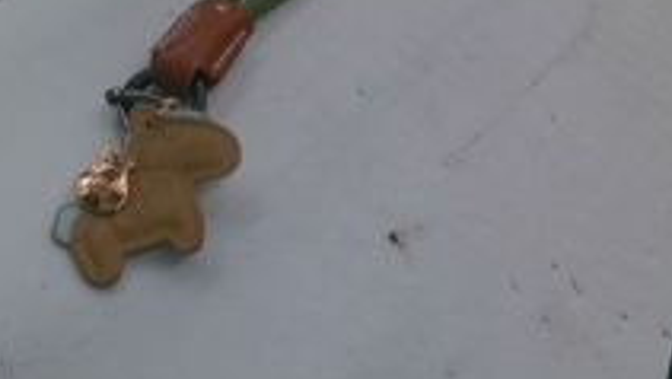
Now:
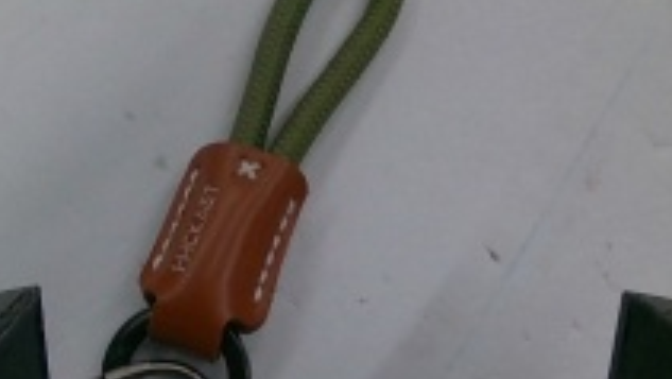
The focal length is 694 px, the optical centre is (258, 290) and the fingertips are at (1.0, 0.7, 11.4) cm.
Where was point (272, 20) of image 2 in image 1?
out of view
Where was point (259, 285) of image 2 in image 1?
[218, 61]
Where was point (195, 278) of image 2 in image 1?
[182, 50]
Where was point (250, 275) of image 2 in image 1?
[213, 54]
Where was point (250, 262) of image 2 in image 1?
[213, 48]
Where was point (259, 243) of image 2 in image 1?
[221, 42]
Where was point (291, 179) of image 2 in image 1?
[245, 21]
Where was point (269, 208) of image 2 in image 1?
[230, 29]
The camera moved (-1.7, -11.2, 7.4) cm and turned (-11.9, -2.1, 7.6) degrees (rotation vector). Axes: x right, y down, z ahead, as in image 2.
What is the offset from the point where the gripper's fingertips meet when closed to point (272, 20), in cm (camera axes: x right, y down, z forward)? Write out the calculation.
Same point in image 1: out of view, so can't triangulate
Depth ≈ 14.4 cm
Right of the camera = (x − centre x) × depth / focal length = (272 − 258) × 14.4 / 694 = 0.3 cm
Down from the camera = (y − centre y) × depth / focal length = (20 − 290) × 14.4 / 694 = -5.6 cm
Offset = (right, down, depth) − fingertips = (0.3, -5.6, 14.4) − (1.0, 0.7, 11.4) = (-0.7, -6.3, 3.0) cm
Between the fingers? no
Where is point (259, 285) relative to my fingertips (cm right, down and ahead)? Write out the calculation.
Same point in image 1: (218, 61)
Lens distortion: small
Corrected for the turn = (218, 61) rotated by (11.9, 2.1, -7.6) degrees = (198, -105)
Disparity in y = -105 − 285 = -390 px
Pixels from centre = -105 − 290 = -395 px
Depth = (focal length × move down − pixels from centre × move ahead) / disparity = (694 × (-11.2) − (-395) × 7.4) / (-390) = (-7772.8 − (-2923)) / (-390) = -4849.8 / (-390) = 12.4 cm
Right of the camera = (x − centre x) × depth / focal length = (259 − 258) × 12.4 / 694 = 0.0 cm
Down from the camera = (y − centre y) × depth / focal length = (285 − 290) × 12.4 / 694 = -0.1 cm
Offset = (right, down, depth) − fingertips = (0.0, -0.1, 12.4) − (1.0, 0.7, 11.4) = (-1.0, -0.8, 1.0) cm
Between the fingers? maybe
